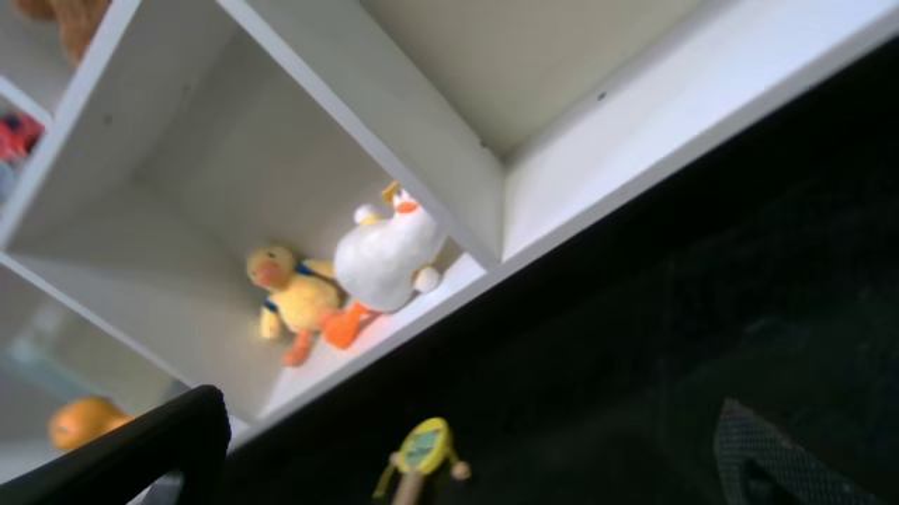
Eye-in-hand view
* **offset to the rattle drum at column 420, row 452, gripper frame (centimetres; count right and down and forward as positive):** [-2.5, 24.2, 18.4]
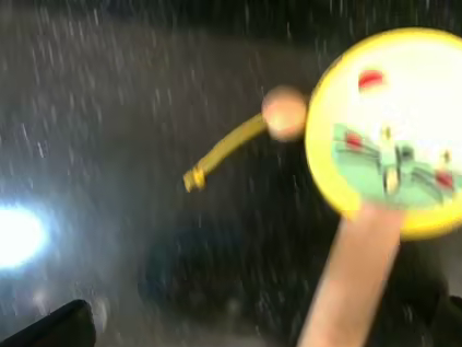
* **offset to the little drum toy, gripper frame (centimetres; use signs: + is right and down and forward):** [3.9, -5.1, 1.3]
